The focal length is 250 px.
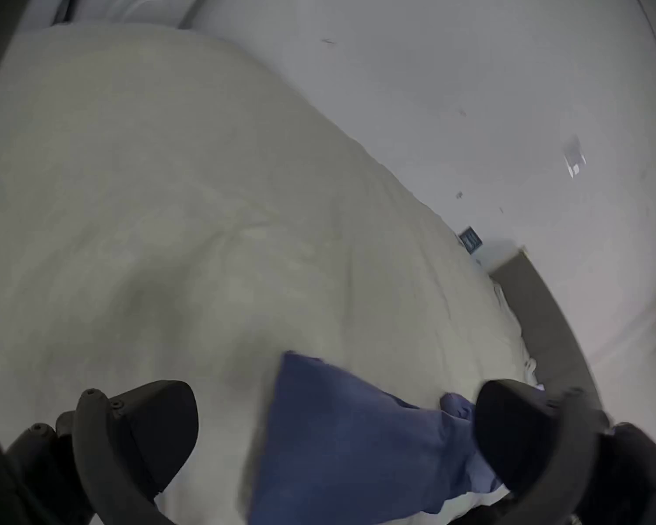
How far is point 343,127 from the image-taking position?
101.5 centimetres

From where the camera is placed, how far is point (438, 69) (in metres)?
0.801

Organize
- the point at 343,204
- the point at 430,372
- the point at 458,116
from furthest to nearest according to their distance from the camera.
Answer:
the point at 458,116 > the point at 343,204 > the point at 430,372

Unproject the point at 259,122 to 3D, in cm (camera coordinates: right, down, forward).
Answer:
(-13.0, -26.0, 40.5)

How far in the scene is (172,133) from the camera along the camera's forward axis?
23.5 cm

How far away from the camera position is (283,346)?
0.192 m

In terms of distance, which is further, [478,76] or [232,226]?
[478,76]

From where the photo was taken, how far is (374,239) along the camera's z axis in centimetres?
43.7

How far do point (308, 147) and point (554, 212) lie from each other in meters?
1.676

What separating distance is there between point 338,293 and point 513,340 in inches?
41.51

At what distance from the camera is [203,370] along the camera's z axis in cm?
13.8

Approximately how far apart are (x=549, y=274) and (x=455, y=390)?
1977mm

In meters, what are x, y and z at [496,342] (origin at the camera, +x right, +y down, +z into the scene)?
(0.567, 0.271, 0.685)

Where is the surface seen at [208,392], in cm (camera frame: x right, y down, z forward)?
(-7.5, 8.1, 13.1)

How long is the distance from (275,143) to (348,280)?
0.270m

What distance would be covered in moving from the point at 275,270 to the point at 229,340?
0.288 ft

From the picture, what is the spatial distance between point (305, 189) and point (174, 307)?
27.1cm

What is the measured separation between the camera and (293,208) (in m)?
0.315

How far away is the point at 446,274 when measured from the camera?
2.130 feet

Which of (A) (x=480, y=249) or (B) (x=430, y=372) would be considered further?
(A) (x=480, y=249)

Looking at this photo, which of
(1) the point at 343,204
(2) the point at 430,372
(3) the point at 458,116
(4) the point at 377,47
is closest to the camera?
(2) the point at 430,372

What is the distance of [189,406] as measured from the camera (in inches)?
2.77
